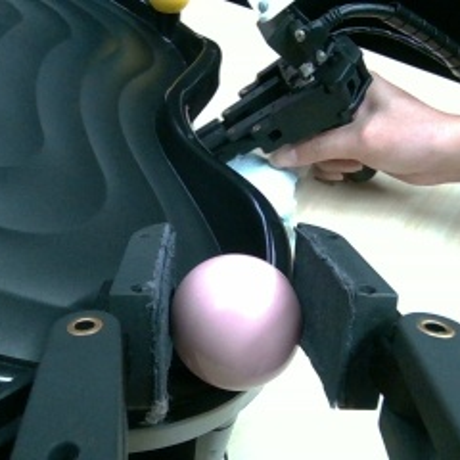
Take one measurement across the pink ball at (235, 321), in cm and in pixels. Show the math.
Physical size: about 3.0 cm
Edge pixels: (235, 253), (235, 390)
Size in the image = 390 - 253 = 137 px
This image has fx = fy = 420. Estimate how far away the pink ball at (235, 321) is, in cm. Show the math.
Depth = focal length * physical size / size in the image = 420 * 3.0 / 137 = 9.2 cm
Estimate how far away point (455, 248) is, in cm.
30.7
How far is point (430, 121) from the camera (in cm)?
27.5
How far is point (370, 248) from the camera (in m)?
0.300
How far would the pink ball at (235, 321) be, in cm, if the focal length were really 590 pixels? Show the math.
Depth = focal length * physical size / size in the image = 590 * 3.0 / 137 = 12.9 cm
